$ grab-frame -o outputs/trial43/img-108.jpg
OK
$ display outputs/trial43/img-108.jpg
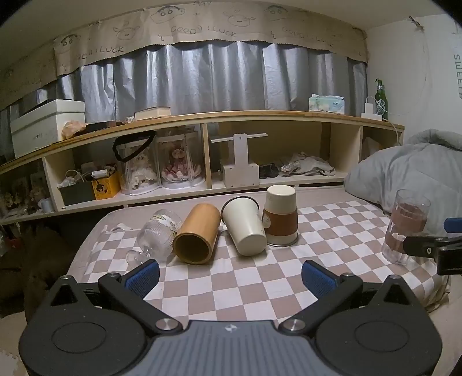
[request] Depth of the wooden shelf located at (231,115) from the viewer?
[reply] 713 mm
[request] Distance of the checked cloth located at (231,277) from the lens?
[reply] 352 mm
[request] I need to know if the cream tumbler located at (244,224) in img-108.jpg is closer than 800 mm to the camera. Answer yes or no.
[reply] Yes
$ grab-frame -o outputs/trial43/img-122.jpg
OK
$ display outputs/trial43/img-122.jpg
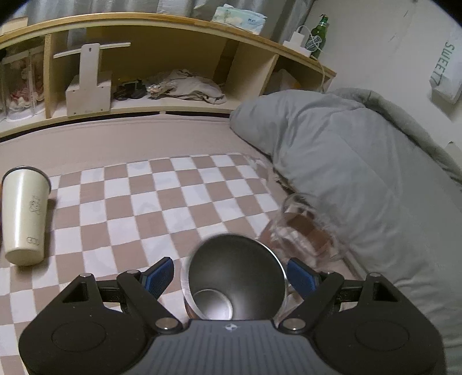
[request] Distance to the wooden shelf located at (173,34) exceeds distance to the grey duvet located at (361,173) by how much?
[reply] 161 mm
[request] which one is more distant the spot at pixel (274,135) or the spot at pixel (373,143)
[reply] The spot at pixel (274,135)
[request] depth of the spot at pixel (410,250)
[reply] 335 mm
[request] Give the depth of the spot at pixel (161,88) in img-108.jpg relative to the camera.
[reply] 885 mm
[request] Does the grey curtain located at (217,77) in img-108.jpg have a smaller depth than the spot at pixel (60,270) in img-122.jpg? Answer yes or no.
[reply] No
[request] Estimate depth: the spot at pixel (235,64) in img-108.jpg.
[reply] 903 mm
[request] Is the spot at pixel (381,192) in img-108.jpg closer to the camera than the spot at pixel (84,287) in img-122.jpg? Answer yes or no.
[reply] No
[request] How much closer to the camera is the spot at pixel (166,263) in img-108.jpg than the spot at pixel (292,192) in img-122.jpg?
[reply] 186 mm
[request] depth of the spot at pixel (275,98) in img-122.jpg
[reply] 576 mm
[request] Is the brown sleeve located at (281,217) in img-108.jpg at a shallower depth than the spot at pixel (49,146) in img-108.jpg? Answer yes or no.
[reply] Yes
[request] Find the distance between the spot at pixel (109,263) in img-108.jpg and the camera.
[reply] 383 mm
